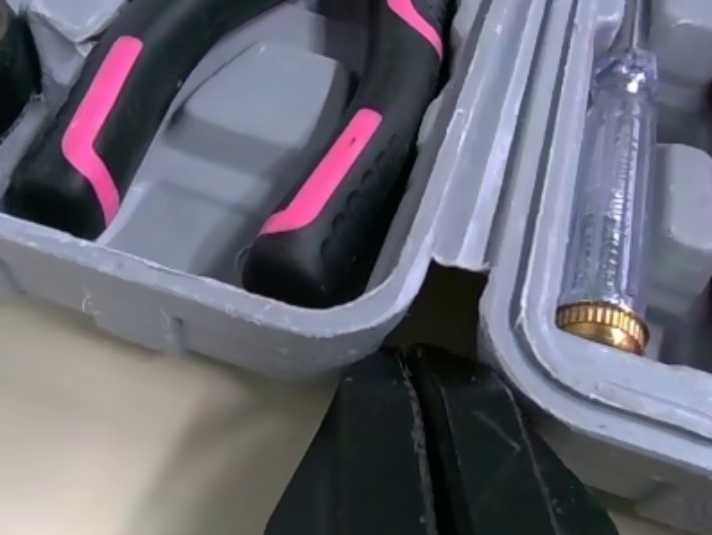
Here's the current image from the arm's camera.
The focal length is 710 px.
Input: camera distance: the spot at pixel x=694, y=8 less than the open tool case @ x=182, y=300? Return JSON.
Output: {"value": false}
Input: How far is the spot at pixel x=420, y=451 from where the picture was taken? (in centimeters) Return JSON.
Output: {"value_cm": 6.9}
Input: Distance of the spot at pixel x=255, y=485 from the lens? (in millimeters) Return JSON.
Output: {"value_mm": 86}
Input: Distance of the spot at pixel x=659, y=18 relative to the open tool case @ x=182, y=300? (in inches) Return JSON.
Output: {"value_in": 4.4}
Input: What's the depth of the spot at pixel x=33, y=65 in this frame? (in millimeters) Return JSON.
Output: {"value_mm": 110}
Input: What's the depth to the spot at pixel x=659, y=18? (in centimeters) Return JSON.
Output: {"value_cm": 13.9}
